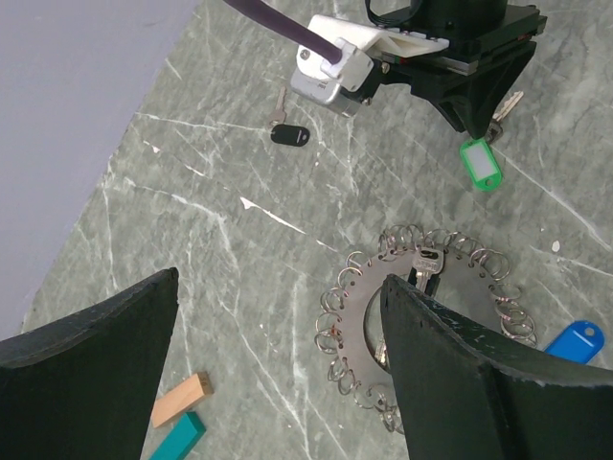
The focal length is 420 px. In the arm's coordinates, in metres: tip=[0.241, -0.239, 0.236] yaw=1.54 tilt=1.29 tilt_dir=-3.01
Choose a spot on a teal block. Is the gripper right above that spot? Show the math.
Teal block: pixel (187, 431)
Spot straight below the gripper: (423, 340)
Gap right in the image ≈ -0.237 m
Gap up in the image ≈ -0.078 m
Image right, in the arm's axes = (cos(yaw), sin(yaw)) = (cos(1.54), sin(1.54)) = (0.031, 1.000)
Image up, in the arm's axes = (-sin(yaw), cos(yaw)) = (-1.000, 0.031)
Move = gap right × image right + gap up × image up = -0.237 × (0.031, 1.000) + (-0.078) × (-1.000, 0.031) = (0.071, -0.239) m
Target = tip + move = (0.241, -0.239) + (0.071, -0.239) = (0.312, -0.478) m
Distance to move = √(0.071² + (-0.239)²) = 0.249 m
Lined up (within 0.02 m)? 0.249 ≥ 0.02, so no
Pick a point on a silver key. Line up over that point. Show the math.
Silver key: pixel (277, 117)
Spot straight below the gripper: (423, 340)
Gap right in the image ≈ -0.137 m
Gap up in the image ≈ 0.254 m
Image right, in the arm's axes = (cos(yaw), sin(yaw)) = (cos(1.54), sin(1.54)) = (0.031, 1.000)
Image up, in the arm's axes = (-sin(yaw), cos(yaw)) = (-1.000, 0.031)
Move = gap right × image right + gap up × image up = -0.137 × (0.031, 1.000) + 0.254 × (-1.000, 0.031) = (-0.258, -0.129) m
Target = tip + move = (0.241, -0.239) + (-0.258, -0.129) = (-0.017, -0.368) m
Distance to move = √((-0.258)² + (-0.129)²) = 0.288 m
Lined up before moving (within 0.02 m)? 0.288 ≥ 0.02, so no
